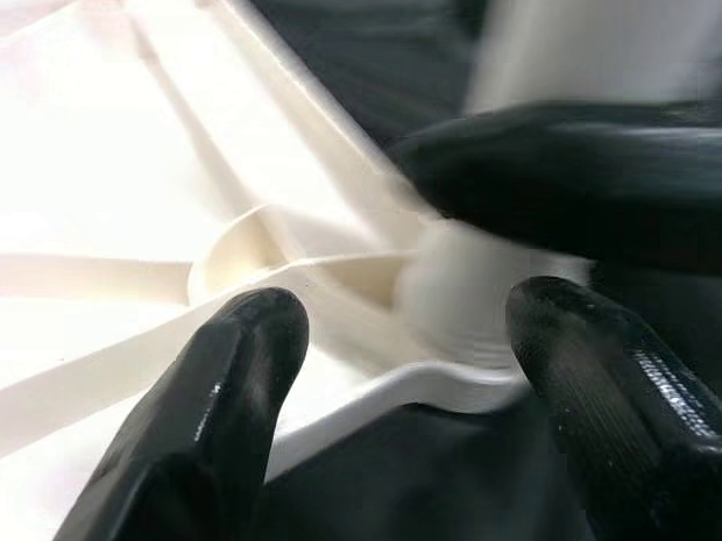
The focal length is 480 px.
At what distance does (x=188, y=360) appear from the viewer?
2.68 inches

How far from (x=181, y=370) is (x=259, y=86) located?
21.1 centimetres

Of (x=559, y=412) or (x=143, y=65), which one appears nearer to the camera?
(x=559, y=412)

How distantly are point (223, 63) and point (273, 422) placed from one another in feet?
0.741

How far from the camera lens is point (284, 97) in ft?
0.769

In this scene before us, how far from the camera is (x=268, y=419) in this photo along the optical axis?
7.8cm

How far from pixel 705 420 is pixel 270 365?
61mm

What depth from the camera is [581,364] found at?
0.229 ft

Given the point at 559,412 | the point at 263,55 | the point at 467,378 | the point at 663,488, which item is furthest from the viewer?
the point at 263,55

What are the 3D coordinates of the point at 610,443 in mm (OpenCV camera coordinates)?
(34, 23, 62)

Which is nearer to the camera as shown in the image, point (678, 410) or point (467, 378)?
point (678, 410)

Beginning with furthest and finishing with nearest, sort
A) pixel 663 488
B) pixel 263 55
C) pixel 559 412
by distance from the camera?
pixel 263 55 > pixel 559 412 > pixel 663 488

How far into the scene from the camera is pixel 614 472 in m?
0.062

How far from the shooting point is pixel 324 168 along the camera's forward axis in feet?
0.688

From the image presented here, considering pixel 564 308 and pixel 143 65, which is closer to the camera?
pixel 564 308

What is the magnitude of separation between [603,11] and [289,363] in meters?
0.086

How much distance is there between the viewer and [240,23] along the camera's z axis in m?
0.252

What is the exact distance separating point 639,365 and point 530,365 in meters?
0.028

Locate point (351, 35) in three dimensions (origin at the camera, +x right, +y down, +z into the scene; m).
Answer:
(-0.005, -0.148, 0.288)

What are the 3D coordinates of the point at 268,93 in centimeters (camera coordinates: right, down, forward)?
(-4.7, -9.2, 24.0)

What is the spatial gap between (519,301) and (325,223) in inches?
4.26

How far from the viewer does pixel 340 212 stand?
0.193 m

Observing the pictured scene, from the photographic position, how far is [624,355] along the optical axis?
0.064 m
